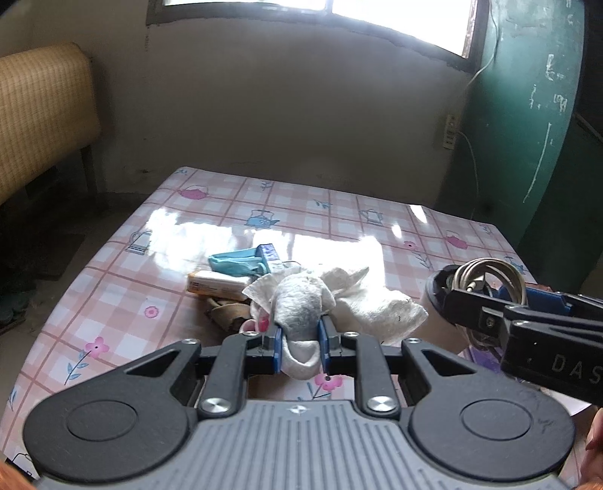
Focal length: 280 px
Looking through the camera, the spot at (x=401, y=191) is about 128.1 centimeters away.
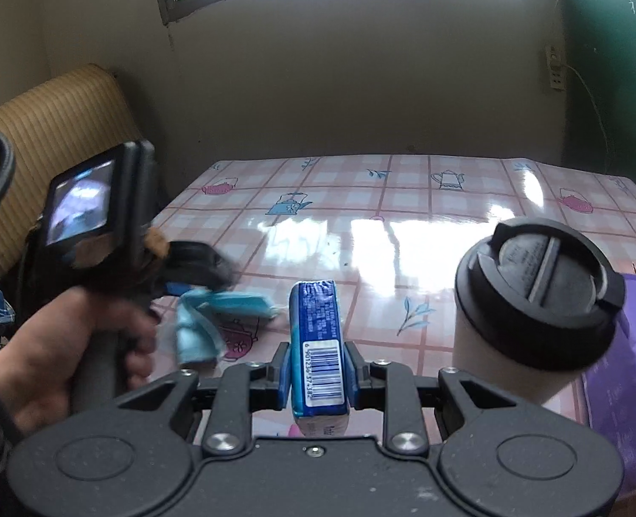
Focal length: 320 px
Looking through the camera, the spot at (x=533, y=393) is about 10.1 centimeters away.
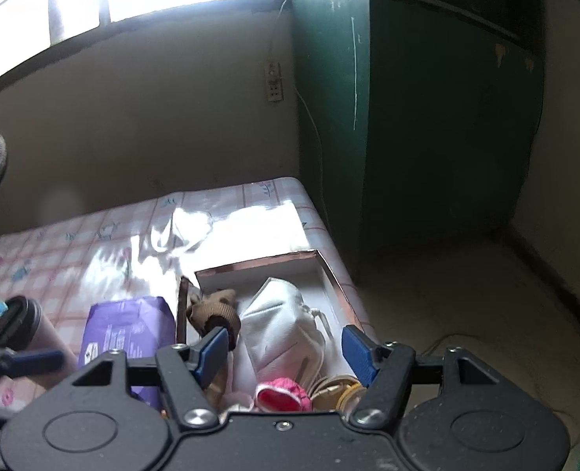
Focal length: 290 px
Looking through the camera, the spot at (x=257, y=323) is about 27.9 centimeters away.
